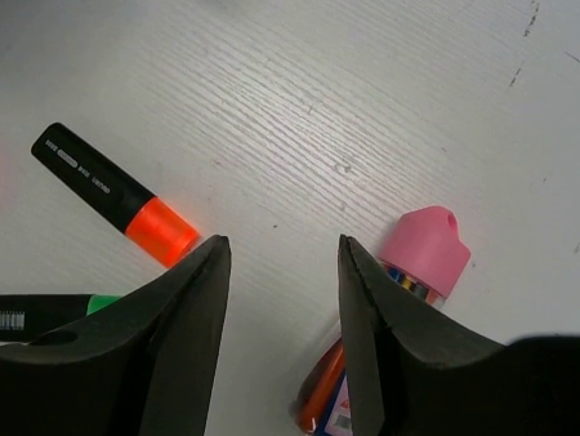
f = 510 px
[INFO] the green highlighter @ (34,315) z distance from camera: 27.7 centimeters.
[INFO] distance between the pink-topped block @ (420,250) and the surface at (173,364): 18.3 centimeters.
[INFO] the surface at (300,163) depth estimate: 29.3 centimeters.
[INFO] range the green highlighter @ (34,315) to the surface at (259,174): 14.4 centimeters.
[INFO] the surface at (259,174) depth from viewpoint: 29.3 centimeters.
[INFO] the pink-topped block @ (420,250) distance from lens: 25.1 centimeters.
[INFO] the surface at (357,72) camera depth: 29.4 centimeters.
